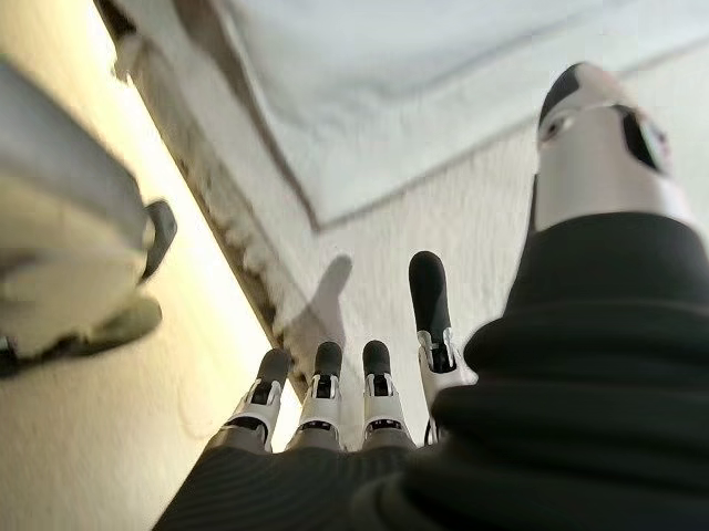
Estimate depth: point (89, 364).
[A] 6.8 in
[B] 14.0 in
B
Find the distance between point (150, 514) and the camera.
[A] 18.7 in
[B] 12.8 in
B
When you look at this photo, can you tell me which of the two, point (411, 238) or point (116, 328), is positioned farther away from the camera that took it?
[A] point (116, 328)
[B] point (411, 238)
A
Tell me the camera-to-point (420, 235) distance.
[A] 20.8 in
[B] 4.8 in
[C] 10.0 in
C
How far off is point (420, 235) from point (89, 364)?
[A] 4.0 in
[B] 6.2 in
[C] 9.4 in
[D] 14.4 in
D
